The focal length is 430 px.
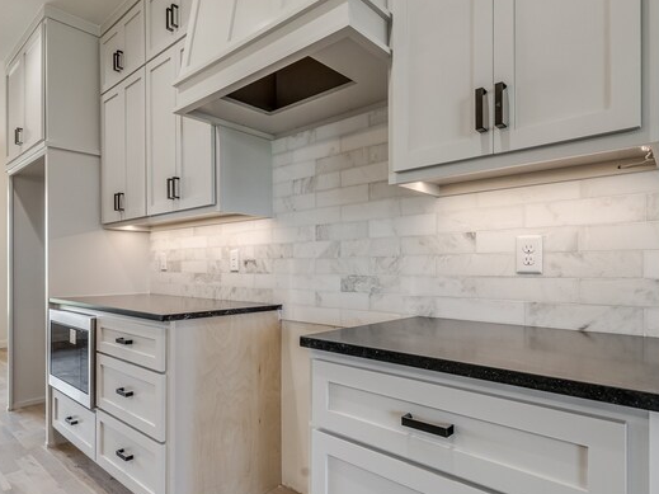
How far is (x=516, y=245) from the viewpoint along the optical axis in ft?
4.45

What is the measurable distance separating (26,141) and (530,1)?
125 inches

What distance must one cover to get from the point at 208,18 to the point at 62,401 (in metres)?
2.24

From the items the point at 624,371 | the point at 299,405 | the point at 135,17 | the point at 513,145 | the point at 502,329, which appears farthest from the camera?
the point at 135,17

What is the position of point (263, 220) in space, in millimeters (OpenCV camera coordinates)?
(-339, -134, 2195)

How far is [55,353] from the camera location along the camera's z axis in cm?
253

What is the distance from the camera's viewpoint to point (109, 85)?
2753mm

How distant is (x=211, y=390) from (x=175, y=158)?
1.17 metres

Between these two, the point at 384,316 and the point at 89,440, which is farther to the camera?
the point at 89,440

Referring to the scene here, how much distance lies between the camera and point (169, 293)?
2.79 metres

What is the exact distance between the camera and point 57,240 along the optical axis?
264 centimetres

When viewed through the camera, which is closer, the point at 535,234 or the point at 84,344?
the point at 535,234

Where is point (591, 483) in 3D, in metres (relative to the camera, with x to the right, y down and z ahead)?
(0.43, 0.39, 0.69)

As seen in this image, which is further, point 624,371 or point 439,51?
point 439,51

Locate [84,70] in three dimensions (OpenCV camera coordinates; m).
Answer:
(-1.61, -1.15, 2.86)

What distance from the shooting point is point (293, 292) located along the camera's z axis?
2030 mm

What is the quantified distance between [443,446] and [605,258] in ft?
2.39

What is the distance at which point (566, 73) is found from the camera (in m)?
0.99

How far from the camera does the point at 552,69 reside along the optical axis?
3.30 ft

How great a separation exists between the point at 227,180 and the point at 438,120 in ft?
3.65

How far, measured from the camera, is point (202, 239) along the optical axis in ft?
8.32

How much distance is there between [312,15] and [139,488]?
195 centimetres

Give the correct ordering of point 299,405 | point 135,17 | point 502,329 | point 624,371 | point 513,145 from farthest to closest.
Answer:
point 135,17, point 299,405, point 502,329, point 513,145, point 624,371
